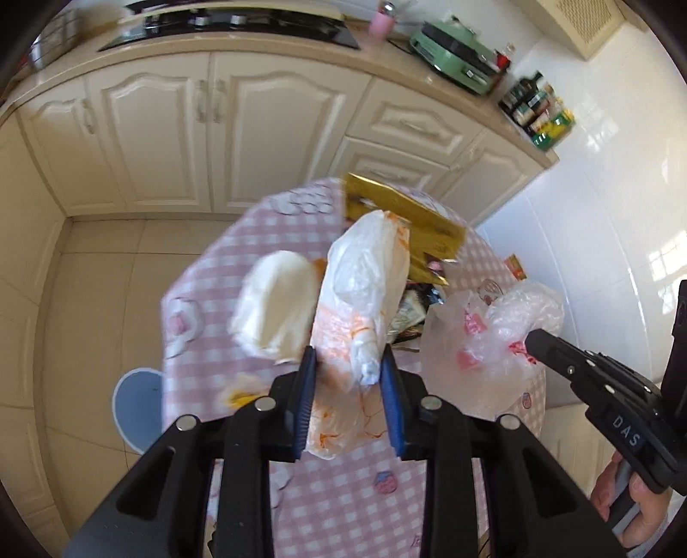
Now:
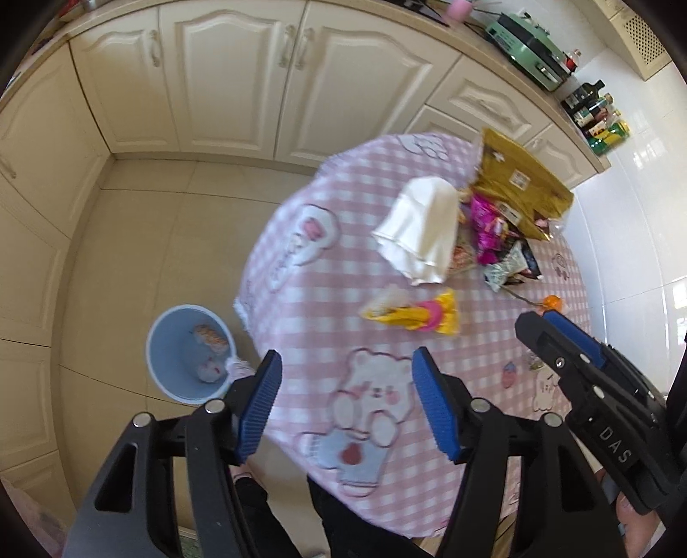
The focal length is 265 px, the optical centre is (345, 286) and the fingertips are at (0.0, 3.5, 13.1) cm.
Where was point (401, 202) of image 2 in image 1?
[245, 290]
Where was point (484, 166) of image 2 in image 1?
[353, 218]
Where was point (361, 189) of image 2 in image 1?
[224, 272]
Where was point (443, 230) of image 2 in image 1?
[295, 308]
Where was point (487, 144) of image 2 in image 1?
[352, 192]
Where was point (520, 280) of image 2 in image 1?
[417, 333]
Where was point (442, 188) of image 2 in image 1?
[287, 265]
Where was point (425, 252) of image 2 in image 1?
[268, 340]
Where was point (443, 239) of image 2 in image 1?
[295, 318]
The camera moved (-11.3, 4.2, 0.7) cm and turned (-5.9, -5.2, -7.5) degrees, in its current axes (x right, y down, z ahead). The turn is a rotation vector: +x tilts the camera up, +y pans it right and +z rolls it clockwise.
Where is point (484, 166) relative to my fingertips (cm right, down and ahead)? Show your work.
Match in image 1: (353, 218)
Lens distortion: too large to triangulate
Estimated depth: about 24.4 cm
Right of the camera: about 15.5 cm
Down from the camera: about -13.5 cm
Offset = (right, down, depth) - fingertips = (15.5, -13.5, 24.4) - (0.0, 3.5, 13.1) = (15.5, -17.0, 11.3) cm
Between the fingers? no
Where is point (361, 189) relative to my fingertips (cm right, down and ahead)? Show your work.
Match in image 1: (224, 272)
Lens distortion: too large to triangulate
Estimated depth: about 25.2 cm
Right of the camera: about 1.5 cm
Down from the camera: about -9.8 cm
Offset = (right, down, depth) - fingertips = (1.5, -9.8, 25.2) - (0.0, 3.5, 13.1) = (1.5, -13.3, 12.1) cm
Between the fingers? no
